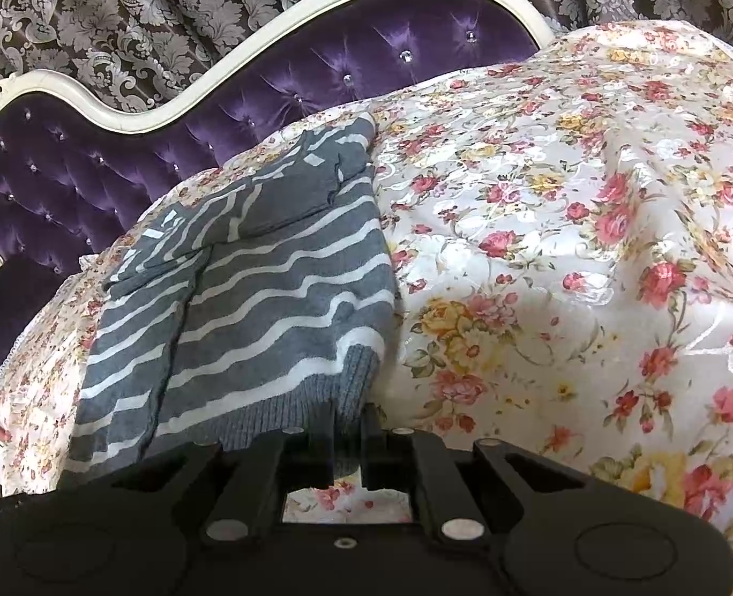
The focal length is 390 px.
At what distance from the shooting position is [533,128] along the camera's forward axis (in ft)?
0.965

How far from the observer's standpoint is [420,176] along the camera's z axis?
30.9 cm

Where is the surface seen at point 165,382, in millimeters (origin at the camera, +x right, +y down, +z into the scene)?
(-141, 59, 252)

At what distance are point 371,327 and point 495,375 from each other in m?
0.064

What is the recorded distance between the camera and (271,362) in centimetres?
21.1

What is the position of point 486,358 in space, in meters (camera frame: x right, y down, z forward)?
(0.055, 0.027, 0.176)

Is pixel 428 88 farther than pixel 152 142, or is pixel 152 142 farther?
pixel 152 142

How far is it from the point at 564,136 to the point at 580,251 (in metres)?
0.136

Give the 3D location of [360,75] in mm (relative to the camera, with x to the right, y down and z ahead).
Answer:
(-5, -333, 533)

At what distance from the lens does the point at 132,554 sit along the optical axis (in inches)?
1.64

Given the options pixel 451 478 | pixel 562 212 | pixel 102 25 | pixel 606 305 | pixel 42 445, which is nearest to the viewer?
pixel 451 478

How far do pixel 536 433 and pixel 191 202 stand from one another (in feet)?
1.944

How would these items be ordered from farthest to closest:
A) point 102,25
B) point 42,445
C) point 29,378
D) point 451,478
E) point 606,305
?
1. point 102,25
2. point 29,378
3. point 42,445
4. point 606,305
5. point 451,478

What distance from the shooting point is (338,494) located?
15.5cm

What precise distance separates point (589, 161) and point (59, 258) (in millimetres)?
981

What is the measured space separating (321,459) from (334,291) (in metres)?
0.150

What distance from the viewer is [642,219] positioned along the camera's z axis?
0.156 m

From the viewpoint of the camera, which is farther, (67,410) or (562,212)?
(67,410)

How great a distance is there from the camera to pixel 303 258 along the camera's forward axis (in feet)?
0.918

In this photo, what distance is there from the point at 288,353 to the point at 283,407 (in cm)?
3.8

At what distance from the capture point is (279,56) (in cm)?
53.3

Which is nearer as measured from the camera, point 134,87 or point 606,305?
point 606,305

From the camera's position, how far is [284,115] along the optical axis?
588 mm
